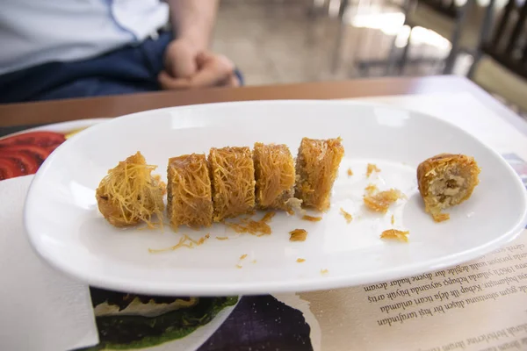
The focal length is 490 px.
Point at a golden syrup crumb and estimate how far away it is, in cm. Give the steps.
Position in the image: (182, 244)
Endpoints: (149, 252), (209, 237)
Span in pixels = sqrt((209 - 149)**2 + (252 - 237)**2) = 62 px
Physical span ~ 3.1 cm
Distance from the camera = focal length * physical span / span in pixels = 490 * 3.1 / 62 = 24.5 cm
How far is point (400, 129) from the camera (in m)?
0.314
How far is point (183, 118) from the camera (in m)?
0.299
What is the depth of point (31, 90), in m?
0.353
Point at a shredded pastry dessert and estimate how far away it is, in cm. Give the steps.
Position in the image: (131, 194)
Endpoints: (130, 225), (132, 155)
Span in pixels = sqrt((132 - 130)**2 + (225 - 155)**2) = 70 px
Physical span ~ 3.5 cm
Distance from the camera = focal length * physical span / span in pixels = 490 * 3.5 / 70 = 24.5 cm
